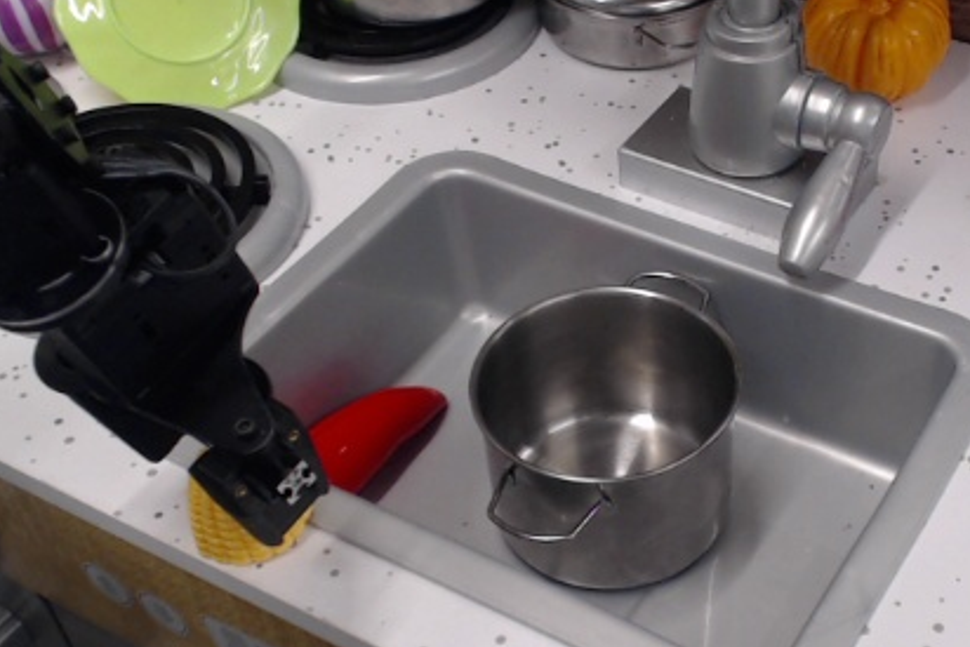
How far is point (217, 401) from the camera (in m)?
0.367
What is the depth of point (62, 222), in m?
0.326
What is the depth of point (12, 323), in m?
0.332
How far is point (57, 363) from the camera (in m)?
0.401
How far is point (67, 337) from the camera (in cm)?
34.7
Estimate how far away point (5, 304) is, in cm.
33.3
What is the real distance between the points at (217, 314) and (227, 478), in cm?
4.4
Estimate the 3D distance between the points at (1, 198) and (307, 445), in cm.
10.7
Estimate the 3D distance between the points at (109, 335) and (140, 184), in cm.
3.8
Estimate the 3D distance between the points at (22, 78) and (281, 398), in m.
0.104
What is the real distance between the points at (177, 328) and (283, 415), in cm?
3.5
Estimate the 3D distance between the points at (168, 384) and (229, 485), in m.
0.031
